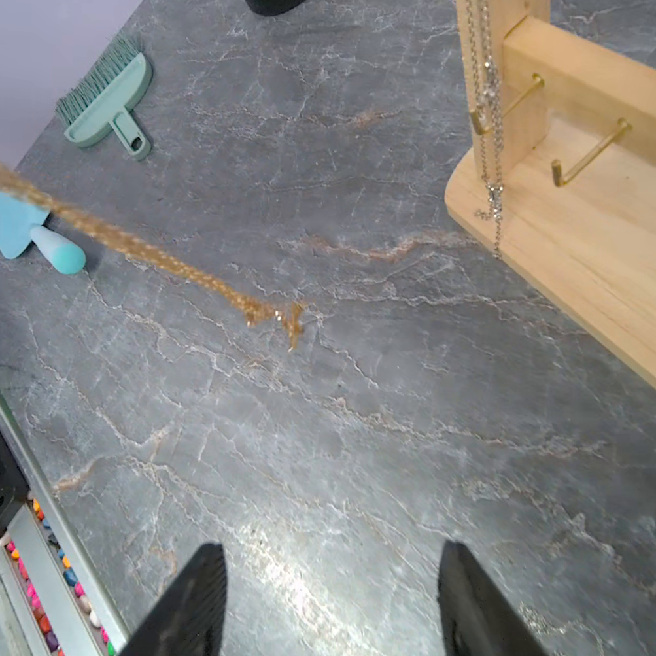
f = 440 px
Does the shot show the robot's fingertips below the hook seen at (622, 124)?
Yes.
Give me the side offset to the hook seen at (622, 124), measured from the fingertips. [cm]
For the hook seen at (622, 124): 10.4cm right.
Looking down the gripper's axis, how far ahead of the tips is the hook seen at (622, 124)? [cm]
Around 10.9cm forward.
